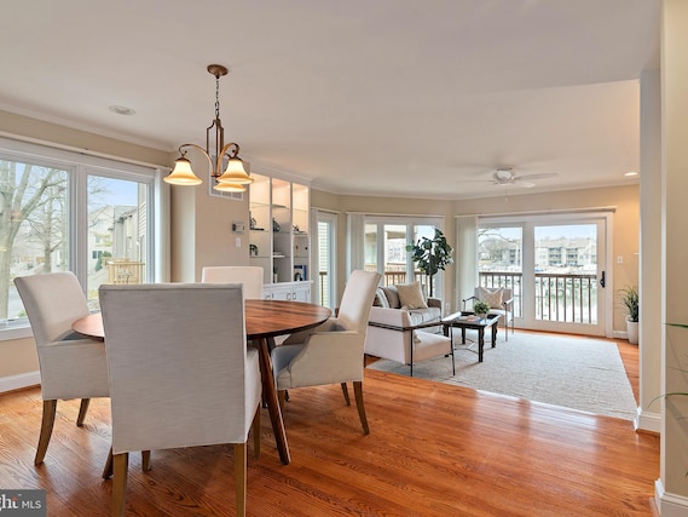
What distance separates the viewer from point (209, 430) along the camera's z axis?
5.24 feet

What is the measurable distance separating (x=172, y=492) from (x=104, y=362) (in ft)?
2.50

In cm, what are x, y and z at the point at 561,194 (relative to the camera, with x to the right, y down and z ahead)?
(368, -108, 638)

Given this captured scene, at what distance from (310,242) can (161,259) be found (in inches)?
88.4

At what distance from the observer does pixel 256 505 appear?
171 cm

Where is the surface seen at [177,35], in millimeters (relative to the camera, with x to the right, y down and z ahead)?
(-906, -1210, 2086)

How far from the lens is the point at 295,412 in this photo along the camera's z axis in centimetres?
277

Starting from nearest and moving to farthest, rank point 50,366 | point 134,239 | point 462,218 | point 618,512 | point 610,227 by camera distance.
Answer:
point 618,512 → point 50,366 → point 134,239 → point 610,227 → point 462,218

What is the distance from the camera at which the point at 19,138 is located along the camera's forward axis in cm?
316

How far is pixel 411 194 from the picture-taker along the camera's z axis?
23.8 ft

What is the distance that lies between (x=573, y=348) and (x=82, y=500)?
562 cm

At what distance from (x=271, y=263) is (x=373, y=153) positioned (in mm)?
1898

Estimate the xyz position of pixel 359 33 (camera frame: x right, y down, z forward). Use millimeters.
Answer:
(85, -1209, 2048)

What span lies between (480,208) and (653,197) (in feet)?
16.5

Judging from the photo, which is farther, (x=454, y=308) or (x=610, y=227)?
(x=454, y=308)

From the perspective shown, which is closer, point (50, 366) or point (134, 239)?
point (50, 366)

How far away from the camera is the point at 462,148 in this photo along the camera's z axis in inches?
167

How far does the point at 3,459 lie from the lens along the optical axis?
83.1 inches

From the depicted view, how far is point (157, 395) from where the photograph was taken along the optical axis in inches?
60.3

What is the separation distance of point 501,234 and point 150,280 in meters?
5.85

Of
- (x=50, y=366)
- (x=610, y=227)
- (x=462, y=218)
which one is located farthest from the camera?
(x=462, y=218)

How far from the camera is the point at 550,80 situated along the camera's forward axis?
8.42 ft
